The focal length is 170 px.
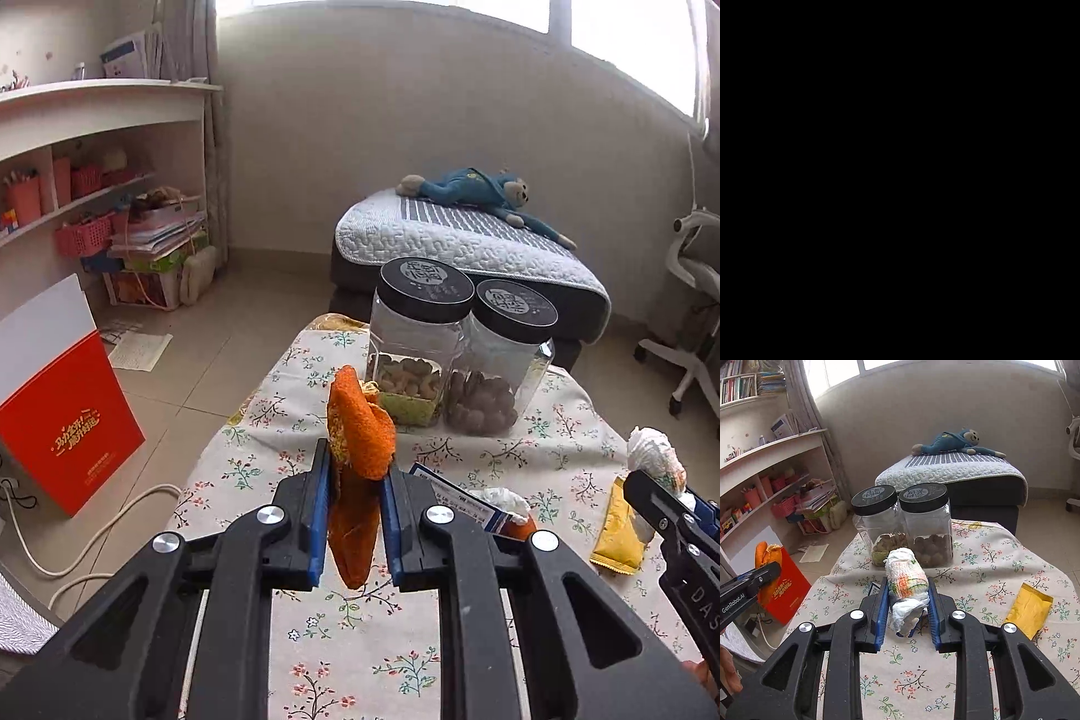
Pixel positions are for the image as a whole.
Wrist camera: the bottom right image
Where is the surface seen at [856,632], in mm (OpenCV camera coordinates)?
(-21, 42, 69)

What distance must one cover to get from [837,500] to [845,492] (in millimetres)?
129

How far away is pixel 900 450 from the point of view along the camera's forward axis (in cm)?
107.2

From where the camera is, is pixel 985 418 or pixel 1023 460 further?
pixel 1023 460

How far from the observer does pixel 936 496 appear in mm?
274

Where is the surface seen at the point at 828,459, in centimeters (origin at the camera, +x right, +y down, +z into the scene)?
(-54.8, -61.0, 112.2)

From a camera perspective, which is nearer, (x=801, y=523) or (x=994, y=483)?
(x=994, y=483)

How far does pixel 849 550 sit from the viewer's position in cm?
49.0

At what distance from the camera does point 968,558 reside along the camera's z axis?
0.35 m

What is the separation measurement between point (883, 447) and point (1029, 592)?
3.881 feet

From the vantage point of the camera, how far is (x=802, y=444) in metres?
0.84

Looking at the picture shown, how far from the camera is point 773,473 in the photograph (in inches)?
37.02

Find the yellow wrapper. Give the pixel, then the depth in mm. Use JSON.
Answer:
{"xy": [1029, 613], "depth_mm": 194}

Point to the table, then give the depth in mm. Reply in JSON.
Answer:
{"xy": [992, 554], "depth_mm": 340}

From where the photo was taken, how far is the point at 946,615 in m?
0.08

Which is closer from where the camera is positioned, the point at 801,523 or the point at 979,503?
the point at 979,503

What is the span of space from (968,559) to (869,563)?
231mm

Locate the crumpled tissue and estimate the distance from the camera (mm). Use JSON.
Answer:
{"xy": [907, 581], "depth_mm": 108}

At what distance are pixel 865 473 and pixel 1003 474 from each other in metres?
1.04

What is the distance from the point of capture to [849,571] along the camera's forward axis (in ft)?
1.29
